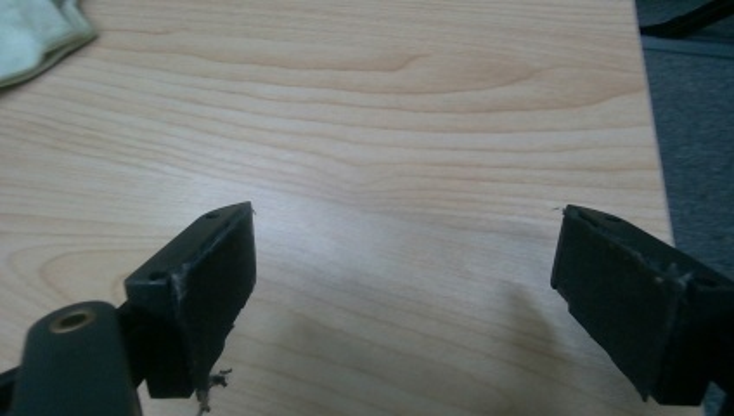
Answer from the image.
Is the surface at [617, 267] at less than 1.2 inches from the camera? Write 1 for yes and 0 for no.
0
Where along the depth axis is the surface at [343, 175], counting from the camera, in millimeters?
The surface at [343, 175] sits about 140 millimeters away.
